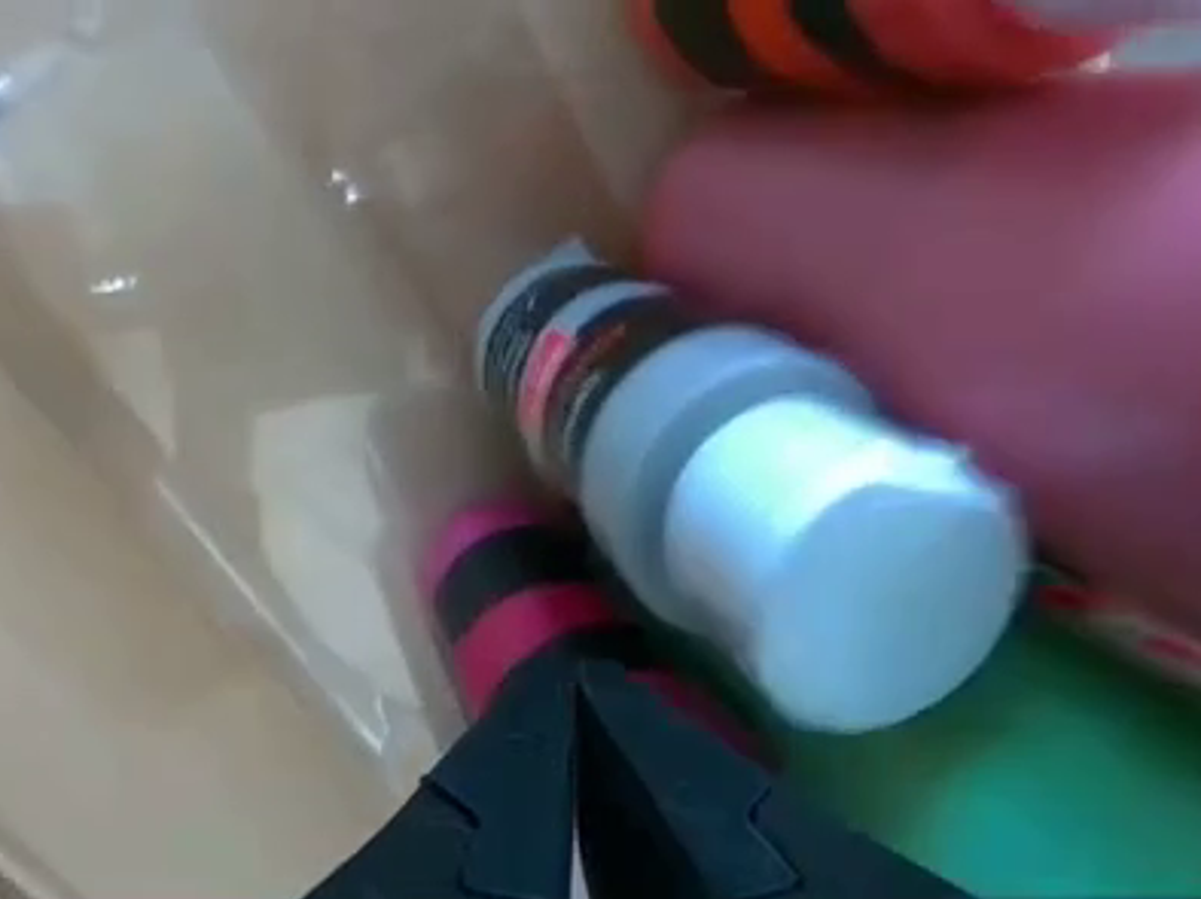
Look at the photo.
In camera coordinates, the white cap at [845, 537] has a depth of 88 millimetres.
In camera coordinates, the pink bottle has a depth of 81 millimetres.
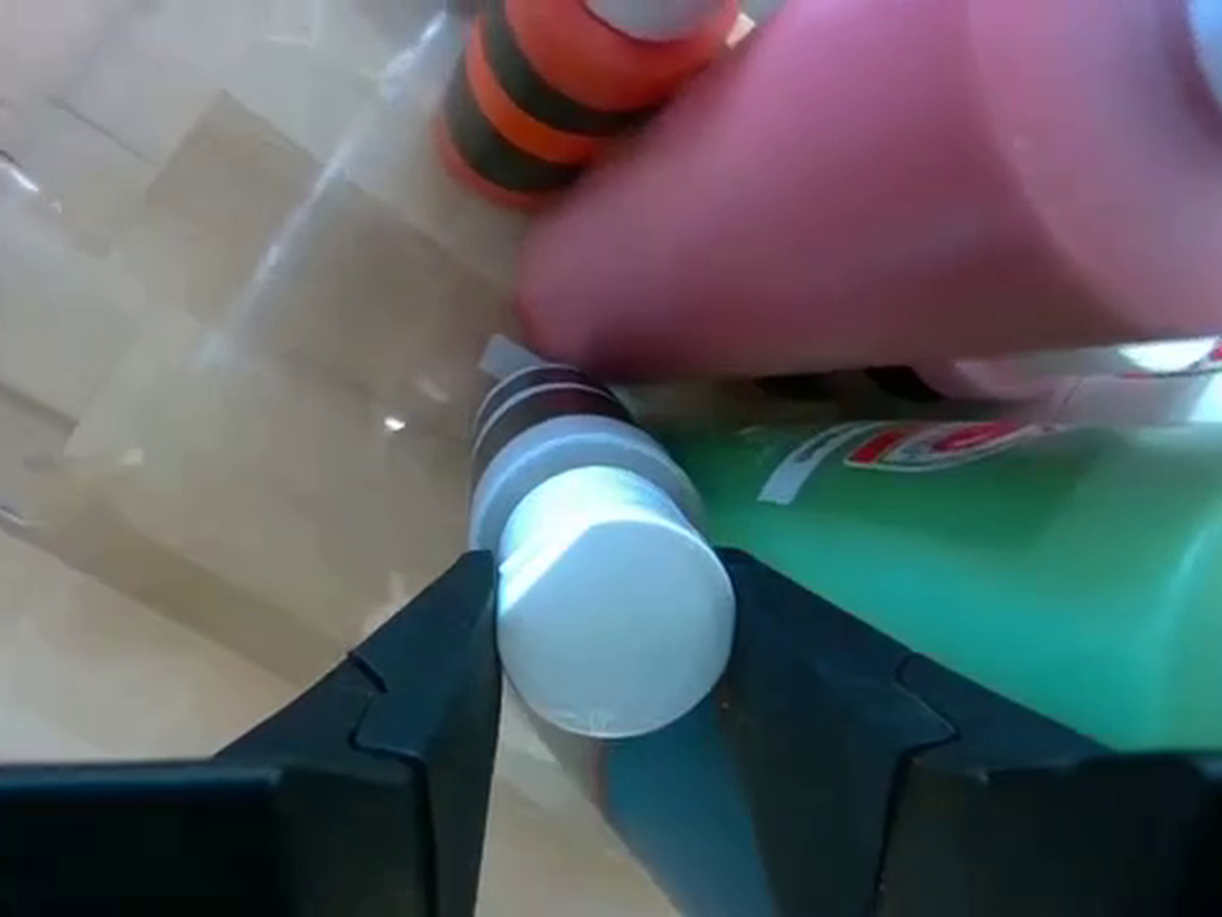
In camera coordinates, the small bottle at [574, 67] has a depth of 120 millimetres.
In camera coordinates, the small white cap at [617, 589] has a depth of 90 millimetres.
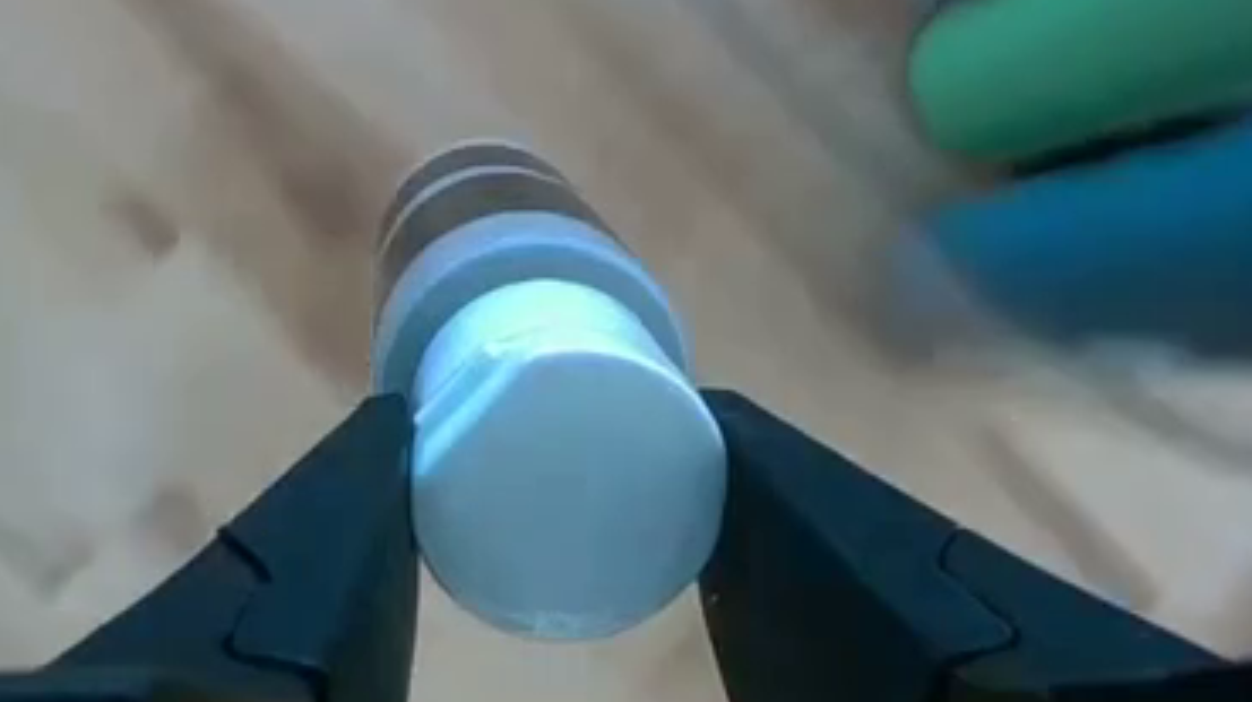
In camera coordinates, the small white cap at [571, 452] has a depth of 92 millimetres.
